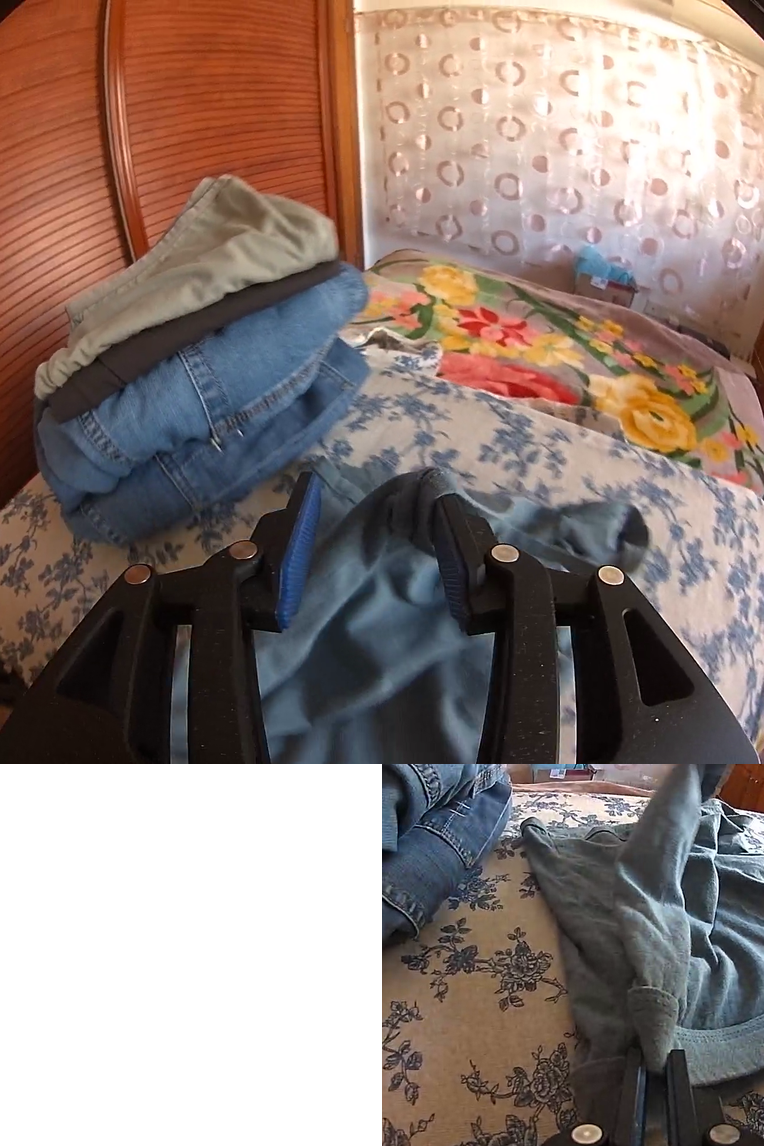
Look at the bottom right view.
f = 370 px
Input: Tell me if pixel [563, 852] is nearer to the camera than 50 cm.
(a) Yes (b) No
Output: (a) Yes
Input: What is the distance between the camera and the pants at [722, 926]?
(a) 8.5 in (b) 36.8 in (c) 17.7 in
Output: (a) 8.5 in
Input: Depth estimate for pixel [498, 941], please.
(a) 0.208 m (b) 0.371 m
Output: (a) 0.208 m
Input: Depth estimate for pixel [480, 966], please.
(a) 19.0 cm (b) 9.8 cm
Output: (a) 19.0 cm
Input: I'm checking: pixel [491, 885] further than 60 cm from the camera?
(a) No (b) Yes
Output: (a) No
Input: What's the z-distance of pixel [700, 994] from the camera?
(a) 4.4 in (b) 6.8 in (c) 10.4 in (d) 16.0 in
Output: (b) 6.8 in
